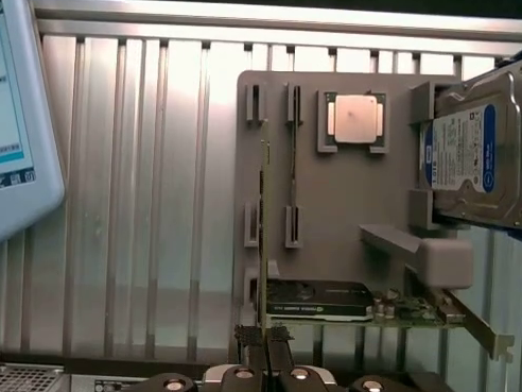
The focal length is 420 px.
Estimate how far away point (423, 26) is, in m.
0.394
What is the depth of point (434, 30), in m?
0.394
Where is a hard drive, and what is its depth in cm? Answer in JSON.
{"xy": [492, 146], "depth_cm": 27.1}
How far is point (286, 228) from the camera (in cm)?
36.9
